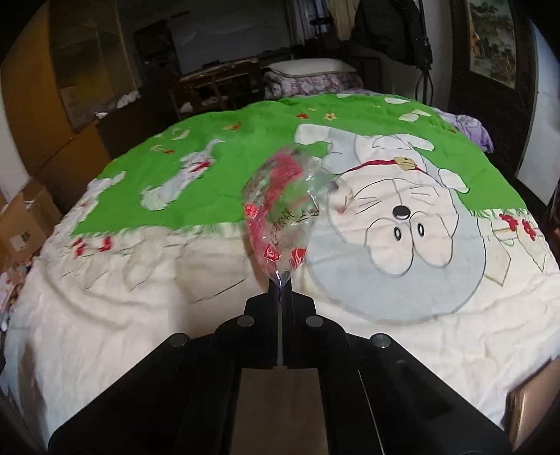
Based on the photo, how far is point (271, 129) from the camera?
1.085 ft

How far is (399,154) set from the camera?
9.34 inches

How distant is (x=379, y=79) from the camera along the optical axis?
5.108 ft

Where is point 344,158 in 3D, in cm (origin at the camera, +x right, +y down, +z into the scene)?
(7.5, -7.7, 24.3)

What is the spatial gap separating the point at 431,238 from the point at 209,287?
17.8 cm

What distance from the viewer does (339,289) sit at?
0.133 meters

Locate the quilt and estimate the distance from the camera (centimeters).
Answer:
[140,297], 14.4 centimeters

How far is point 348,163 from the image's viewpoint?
0.770ft

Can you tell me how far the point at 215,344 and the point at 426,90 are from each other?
176.7 cm

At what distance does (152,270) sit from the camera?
16.2 centimetres

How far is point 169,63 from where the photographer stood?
2.488 m

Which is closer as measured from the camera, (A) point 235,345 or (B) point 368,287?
(A) point 235,345

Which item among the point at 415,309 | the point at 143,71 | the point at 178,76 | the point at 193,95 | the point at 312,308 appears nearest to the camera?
the point at 312,308

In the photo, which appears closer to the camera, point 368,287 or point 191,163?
point 368,287

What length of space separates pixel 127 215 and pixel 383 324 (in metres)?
0.308

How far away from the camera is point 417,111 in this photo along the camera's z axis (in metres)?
0.344

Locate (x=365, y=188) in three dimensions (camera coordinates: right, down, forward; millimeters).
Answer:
(83, -34, 199)

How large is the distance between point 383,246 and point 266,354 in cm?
12.1
